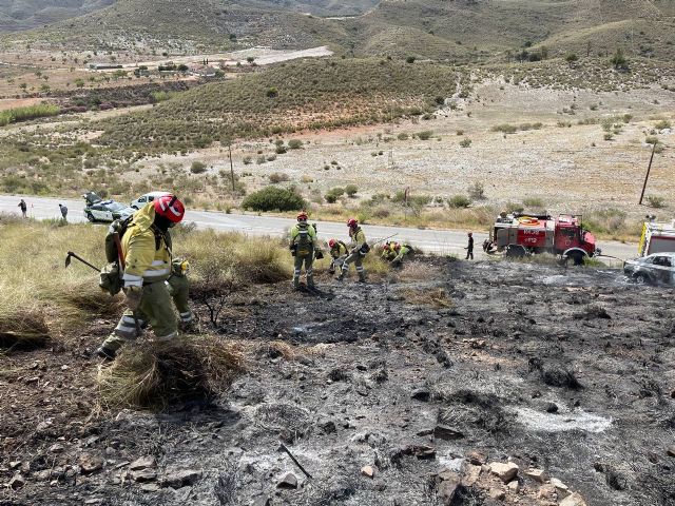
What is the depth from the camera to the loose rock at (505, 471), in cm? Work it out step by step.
Edge pixels: (488, 469), (519, 469)
Physical size across the view ~ 27.9 cm
Size in pixels = 519 - 488 = 31 px
Focal length ~ 540 px
Depth = focal length * physical size / size in pixels = 540 * 27.9 / 31 = 486.0 cm
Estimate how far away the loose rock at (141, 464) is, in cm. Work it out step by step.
Edge pixels: (128, 465), (154, 460)
Physical size across the view ~ 23.4 cm
Size in pixels = sqrt((154 - 128)**2 + (465 - 460)**2) = 26 px
Depth = focal length * physical size / size in pixels = 540 * 23.4 / 26 = 486.0 cm
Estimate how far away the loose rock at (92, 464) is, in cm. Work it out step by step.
Edge pixels: (78, 463), (103, 463)
Physical size across the view ~ 22.6 cm
Size in pixels = 103 - 78 = 25 px
Depth = focal length * physical size / size in pixels = 540 * 22.6 / 25 = 488.2 cm
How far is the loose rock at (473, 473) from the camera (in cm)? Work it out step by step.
Edge pixels: (475, 465), (468, 486)
Physical size across the view ~ 20.3 cm
Size in pixels = sqrt((475 - 468)**2 + (486 - 465)**2) = 22 px
Depth = focal length * physical size / size in pixels = 540 * 20.3 / 22 = 498.3 cm
